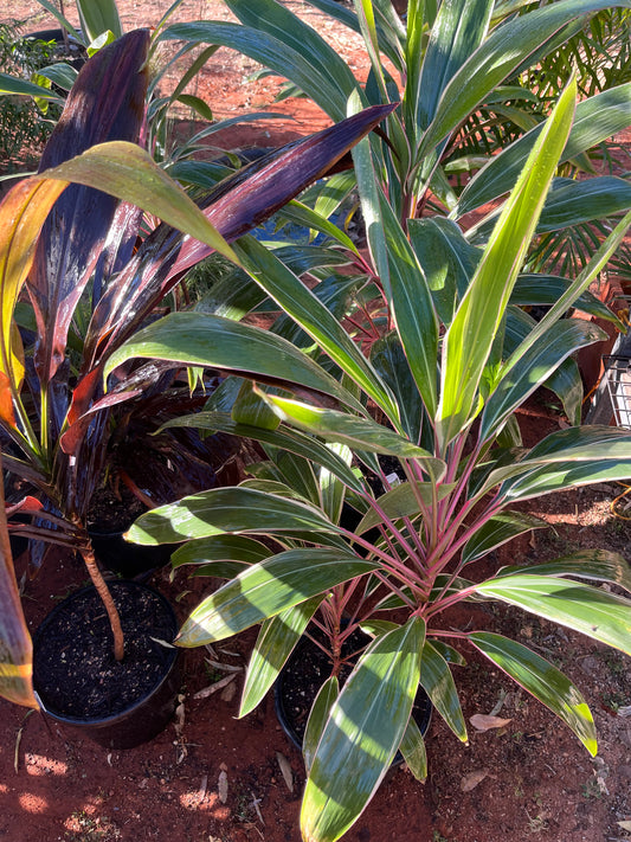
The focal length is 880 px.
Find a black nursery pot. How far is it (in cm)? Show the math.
Position in the image: (97, 673)
Edges: (109, 583), (111, 747)
Apparent size = √((111 - 109)² + (747 - 583)²) = 164 px
Actual size ≈ 24.2 cm
Depth = focal length · actual size / apparent size = 880 · 24.2 / 164 = 129.9 cm
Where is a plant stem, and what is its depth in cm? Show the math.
Position in the image: (104, 597)
Edges: (85, 535), (122, 659)
Apparent size = √((122 - 85)² + (659 - 535)²) = 129 px
Actual size ≈ 16.5 cm
Depth = focal length · actual size / apparent size = 880 · 16.5 / 129 = 112.6 cm
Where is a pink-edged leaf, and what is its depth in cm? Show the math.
Position in the image: (82, 205)
Edges: (42, 380), (122, 37)
Apparent size = √((122 - 42)² + (380 - 37)²) = 352 px
Actual size ≈ 39.9 cm
Depth = focal length · actual size / apparent size = 880 · 39.9 / 352 = 99.8 cm
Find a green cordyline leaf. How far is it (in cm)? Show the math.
Position in the image: (498, 277)
Edges: (442, 441), (573, 82)
Apparent size = √((573 - 442)² + (441 - 82)²) = 382 px
Actual size ≈ 35.4 cm
Depth = focal length · actual size / apparent size = 880 · 35.4 / 382 = 81.5 cm
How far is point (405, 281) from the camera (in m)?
0.97
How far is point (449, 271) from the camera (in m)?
1.04
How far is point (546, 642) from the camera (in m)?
1.49
